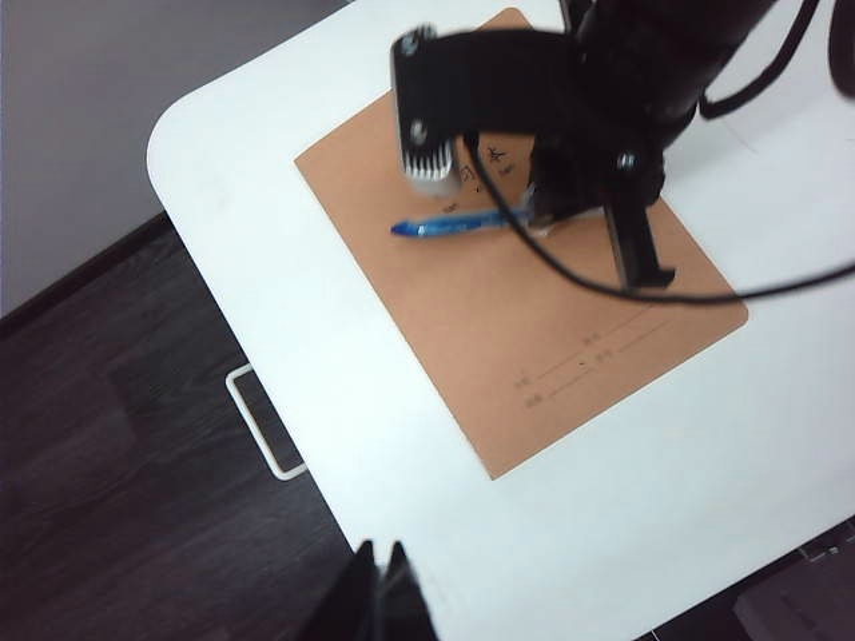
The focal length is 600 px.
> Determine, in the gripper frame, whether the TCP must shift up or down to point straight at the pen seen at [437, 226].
down
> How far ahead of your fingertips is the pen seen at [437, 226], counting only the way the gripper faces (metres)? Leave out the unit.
0.297
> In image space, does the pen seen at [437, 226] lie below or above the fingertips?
Above.
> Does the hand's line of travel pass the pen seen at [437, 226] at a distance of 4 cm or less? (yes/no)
No.
